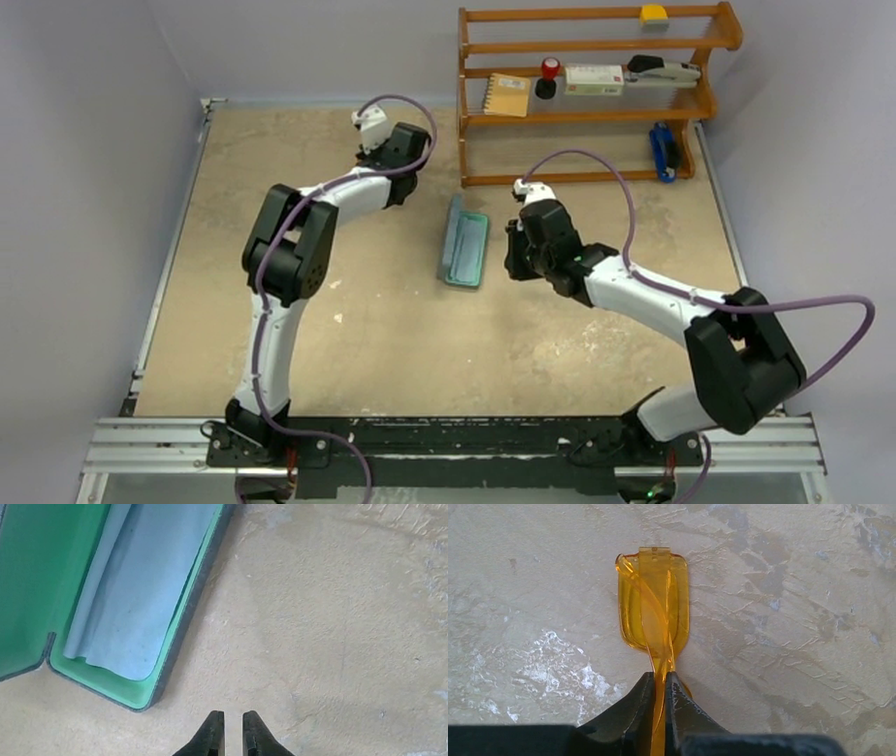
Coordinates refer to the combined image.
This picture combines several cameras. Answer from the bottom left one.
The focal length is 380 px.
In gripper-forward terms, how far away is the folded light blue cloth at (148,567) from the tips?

Depth-wise, along the approach, the folded light blue cloth at (148,567) lies in front of the fingers by 89 millimeters.

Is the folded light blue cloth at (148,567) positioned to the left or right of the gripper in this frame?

The side of the gripper that the folded light blue cloth at (148,567) is on is the left.

